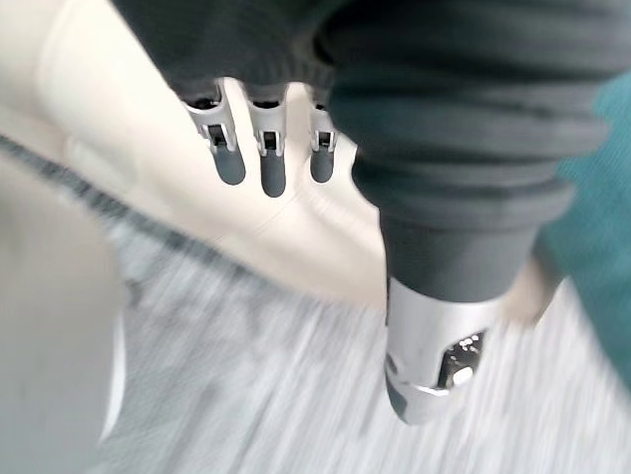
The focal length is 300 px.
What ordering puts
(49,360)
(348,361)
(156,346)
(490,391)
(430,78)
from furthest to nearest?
(490,391) > (348,361) > (156,346) > (49,360) > (430,78)

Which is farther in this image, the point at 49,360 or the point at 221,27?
the point at 49,360

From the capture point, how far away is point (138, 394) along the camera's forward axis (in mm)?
502

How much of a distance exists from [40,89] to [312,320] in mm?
579

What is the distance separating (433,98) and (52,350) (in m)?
0.219

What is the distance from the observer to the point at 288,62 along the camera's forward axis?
7.2cm

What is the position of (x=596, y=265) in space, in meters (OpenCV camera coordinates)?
(0.186, 0.019, 0.193)

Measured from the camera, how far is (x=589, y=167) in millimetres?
160

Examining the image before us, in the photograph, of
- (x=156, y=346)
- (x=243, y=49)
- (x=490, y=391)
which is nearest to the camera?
(x=243, y=49)

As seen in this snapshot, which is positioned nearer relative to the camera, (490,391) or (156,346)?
(156,346)

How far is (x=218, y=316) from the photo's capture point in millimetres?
576

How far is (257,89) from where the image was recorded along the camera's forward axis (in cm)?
10.5

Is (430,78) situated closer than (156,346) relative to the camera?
Yes

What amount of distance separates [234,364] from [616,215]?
0.592 m

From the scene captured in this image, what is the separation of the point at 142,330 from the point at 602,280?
0.593m

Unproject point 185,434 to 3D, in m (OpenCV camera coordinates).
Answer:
(-0.229, 0.349, 0.533)

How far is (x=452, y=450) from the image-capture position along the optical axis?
34.76 inches

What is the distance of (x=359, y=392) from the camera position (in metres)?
0.732

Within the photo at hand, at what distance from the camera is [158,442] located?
1.677 ft

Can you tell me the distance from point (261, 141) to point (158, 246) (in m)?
0.469

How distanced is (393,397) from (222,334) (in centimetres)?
54.2

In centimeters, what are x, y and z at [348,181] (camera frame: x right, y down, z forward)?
(2.4, -4.1, 22.2)

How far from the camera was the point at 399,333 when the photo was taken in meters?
0.076
